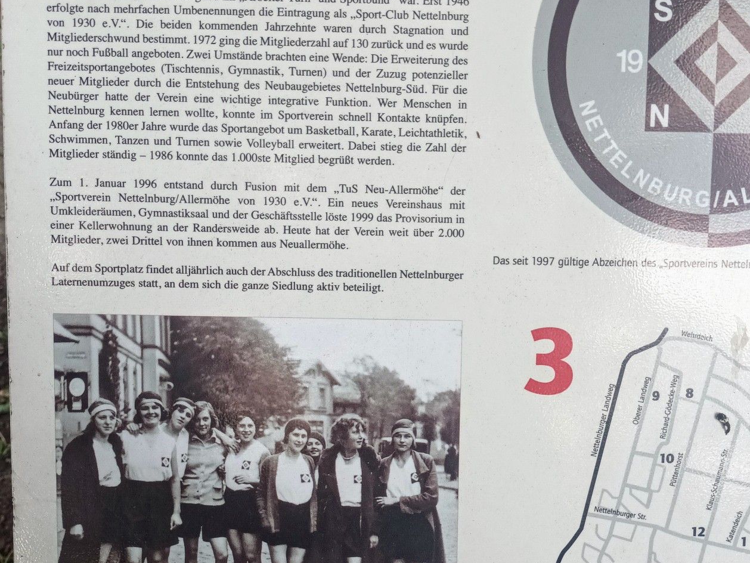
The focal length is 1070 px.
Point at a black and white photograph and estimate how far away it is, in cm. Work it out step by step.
Position in the image: (257, 481)
Endpoints: (57, 470), (458, 495)
Apparent size = √((458 - 57)² + (495 - 470)²) = 402 px
Real size ≈ 26.1 cm
Depth = focal length × real size / apparent size = 1070 × 26.1 / 402 = 69.5 cm
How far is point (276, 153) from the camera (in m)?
0.675
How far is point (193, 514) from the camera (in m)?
0.700
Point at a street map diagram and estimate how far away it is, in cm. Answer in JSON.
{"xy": [696, 501], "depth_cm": 70.5}
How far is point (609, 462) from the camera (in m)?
0.700
